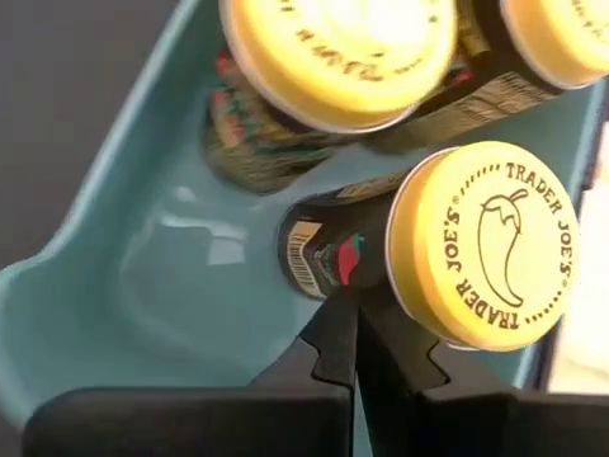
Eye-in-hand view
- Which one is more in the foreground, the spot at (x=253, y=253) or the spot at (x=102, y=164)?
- The spot at (x=102, y=164) is closest.
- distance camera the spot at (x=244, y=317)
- Its depth is about 17.7cm.
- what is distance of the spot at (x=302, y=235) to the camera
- Maybe 15.3cm.
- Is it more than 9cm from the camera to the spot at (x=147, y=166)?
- yes
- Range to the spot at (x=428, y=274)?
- Estimated at 8.1cm.
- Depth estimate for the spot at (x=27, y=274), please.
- It's roughly 9.7cm from the lens.
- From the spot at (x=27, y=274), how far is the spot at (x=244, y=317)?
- I'd say 9.3cm.
